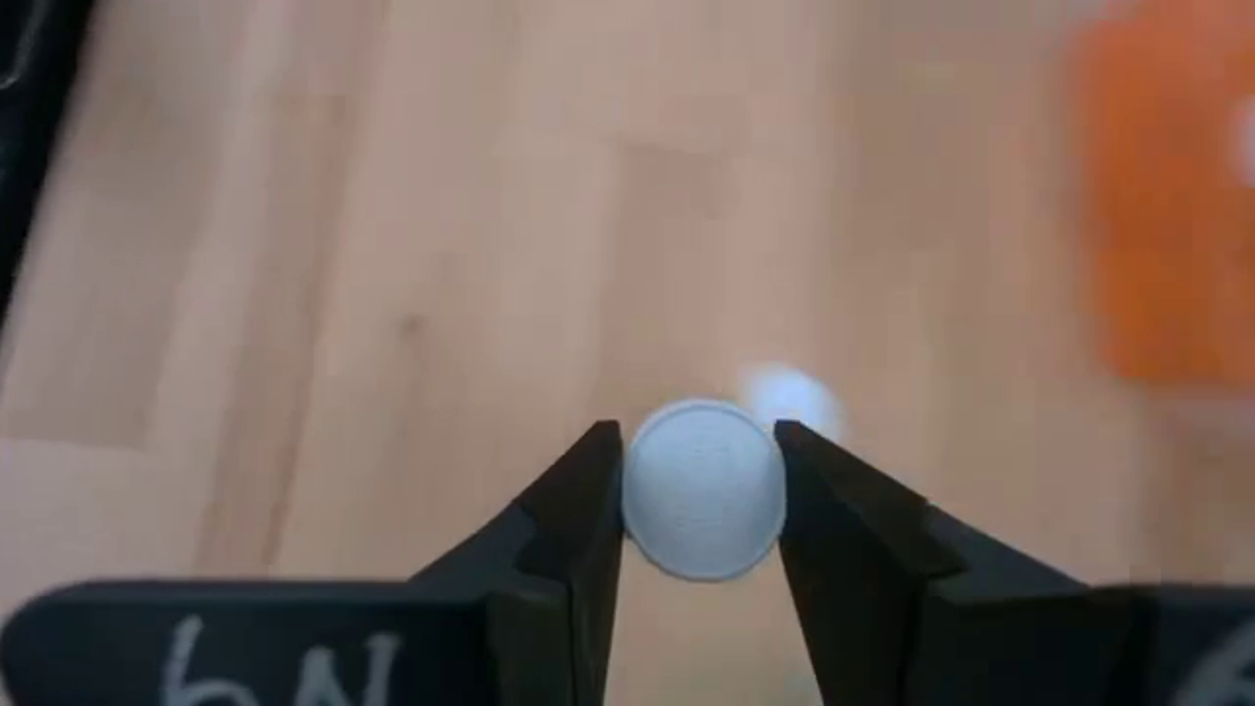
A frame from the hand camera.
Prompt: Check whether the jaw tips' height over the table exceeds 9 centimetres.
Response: Yes.

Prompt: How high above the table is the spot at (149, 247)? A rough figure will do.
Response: ~0 centimetres.

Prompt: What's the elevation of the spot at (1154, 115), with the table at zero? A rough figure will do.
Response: ~2 centimetres.

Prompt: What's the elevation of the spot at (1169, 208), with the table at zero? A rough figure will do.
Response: ~3 centimetres.

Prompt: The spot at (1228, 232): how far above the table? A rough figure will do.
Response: ~3 centimetres.

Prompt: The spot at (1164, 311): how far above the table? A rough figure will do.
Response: ~2 centimetres.

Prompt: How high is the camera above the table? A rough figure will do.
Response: ~22 centimetres.

